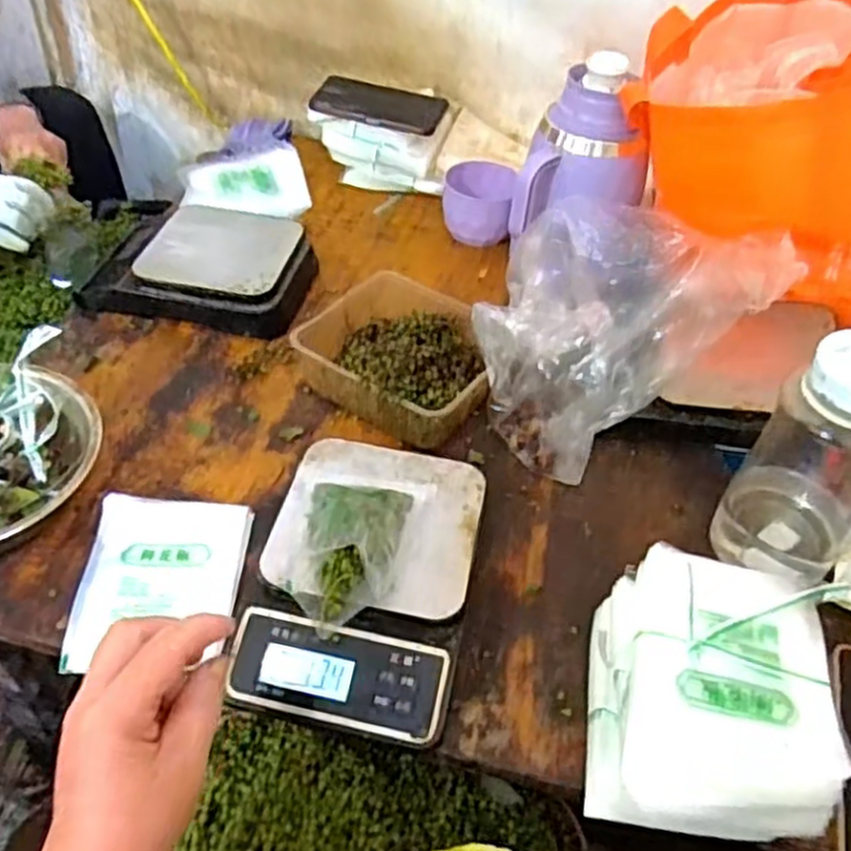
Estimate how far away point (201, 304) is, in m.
0.785
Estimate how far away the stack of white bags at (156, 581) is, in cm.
57.2
